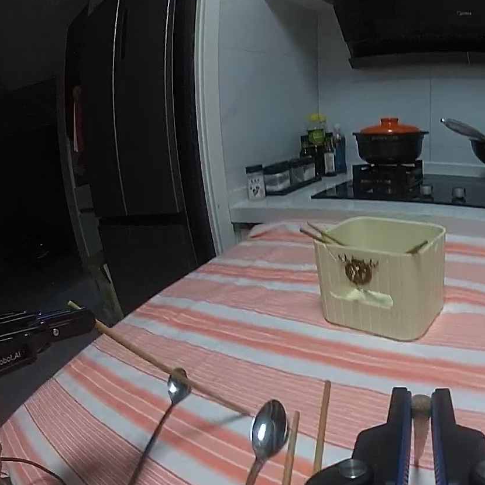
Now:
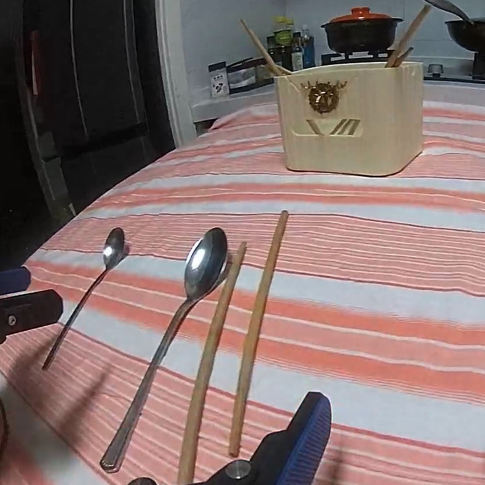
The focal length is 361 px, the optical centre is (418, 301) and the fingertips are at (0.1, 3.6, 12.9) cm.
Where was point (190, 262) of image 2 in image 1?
[256, 429]
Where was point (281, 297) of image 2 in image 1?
[330, 468]
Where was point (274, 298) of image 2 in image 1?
[325, 466]
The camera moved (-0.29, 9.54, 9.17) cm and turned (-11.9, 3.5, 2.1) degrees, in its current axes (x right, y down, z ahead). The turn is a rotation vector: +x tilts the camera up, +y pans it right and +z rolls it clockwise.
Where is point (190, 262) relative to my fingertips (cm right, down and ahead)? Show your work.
Match in image 1: (256, 429)
Lens distortion: too large to triangulate
Estimated depth ≈ 23.3 cm
Right of the camera ≈ -17.3 cm
Down from the camera ≈ -3.0 cm
Offset = (right, down, depth) − fingertips = (-17.3, -3.0, 23.3) − (0.1, 3.6, 12.9) = (-17.4, -6.6, 10.4) cm
Is that point where the fingertips would close? no
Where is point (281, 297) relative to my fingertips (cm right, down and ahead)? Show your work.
Match in image 1: (330, 468)
Lens distortion: too large to triangulate
Estimated depth ≈ 23.0 cm
Right of the camera ≈ -9.2 cm
Down from the camera ≈ -0.3 cm
Offset = (right, down, depth) − fingertips = (-9.2, -0.3, 23.0) − (0.1, 3.6, 12.9) = (-9.3, -3.9, 10.1) cm
Is that point where the fingertips would close? no
